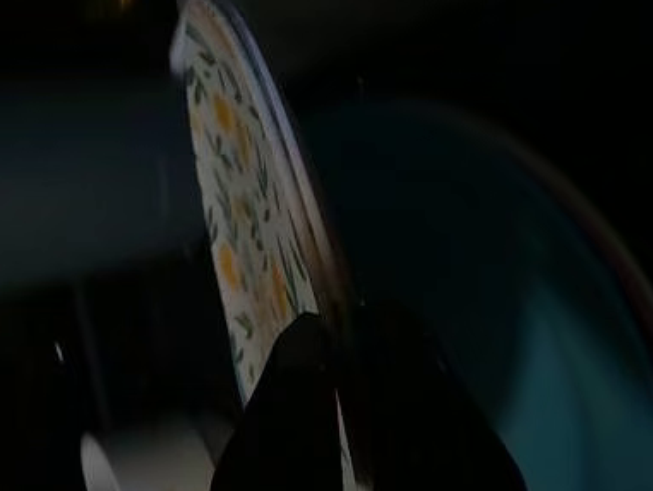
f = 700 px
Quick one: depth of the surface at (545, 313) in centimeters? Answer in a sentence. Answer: The image puts the surface at (545, 313) at a depth of 17.7cm.
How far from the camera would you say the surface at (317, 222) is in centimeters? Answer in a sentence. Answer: The surface at (317, 222) appears at a camera distance of 10.2cm.
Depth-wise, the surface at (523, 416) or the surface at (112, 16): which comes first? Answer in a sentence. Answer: Out of the surface at (523, 416) and the surface at (112, 16), closest to the camera is the surface at (523, 416).
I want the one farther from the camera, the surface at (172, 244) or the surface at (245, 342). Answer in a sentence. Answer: Between the surface at (172, 244) and the surface at (245, 342), the more distant from the lens is the surface at (172, 244).
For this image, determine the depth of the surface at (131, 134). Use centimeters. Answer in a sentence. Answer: Judging by eye, the surface at (131, 134) is 38.6cm from the camera.
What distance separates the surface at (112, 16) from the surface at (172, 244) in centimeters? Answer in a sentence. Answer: From the surface at (112, 16) to the surface at (172, 244) it is 16.3cm.
